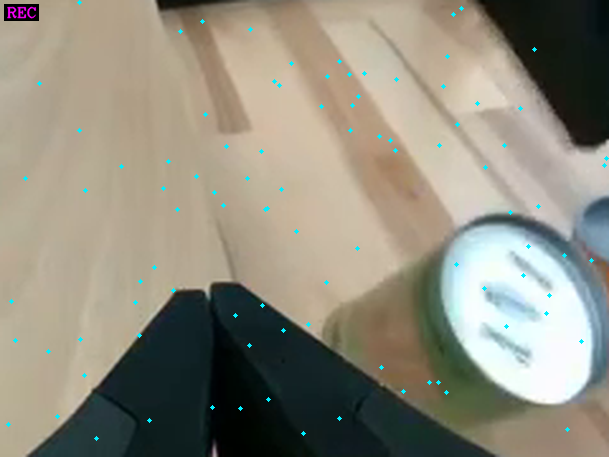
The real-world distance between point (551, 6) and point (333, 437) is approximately 20.8 centimetres.
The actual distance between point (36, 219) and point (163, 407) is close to 19.6 centimetres.
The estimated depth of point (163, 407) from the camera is 7.1 centimetres.
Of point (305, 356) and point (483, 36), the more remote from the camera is point (483, 36).
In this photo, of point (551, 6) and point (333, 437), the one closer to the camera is point (333, 437).
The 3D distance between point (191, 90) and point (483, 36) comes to 23.6 centimetres.
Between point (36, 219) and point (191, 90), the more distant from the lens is point (191, 90).
